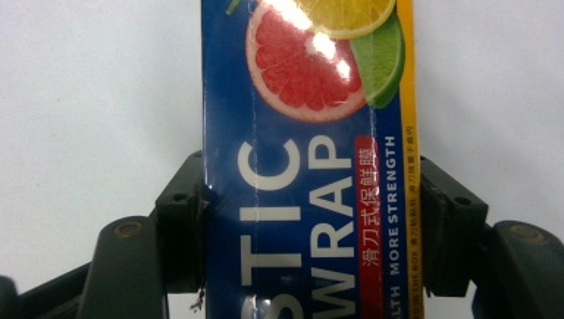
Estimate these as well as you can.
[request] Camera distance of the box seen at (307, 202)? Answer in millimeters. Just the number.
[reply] 68
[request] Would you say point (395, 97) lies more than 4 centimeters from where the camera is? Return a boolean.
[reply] True
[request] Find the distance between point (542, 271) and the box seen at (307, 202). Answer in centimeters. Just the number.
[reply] 4.2
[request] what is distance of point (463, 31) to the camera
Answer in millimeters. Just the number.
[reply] 134
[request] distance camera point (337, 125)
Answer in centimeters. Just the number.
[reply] 6.9
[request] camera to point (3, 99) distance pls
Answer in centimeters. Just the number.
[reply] 12.1
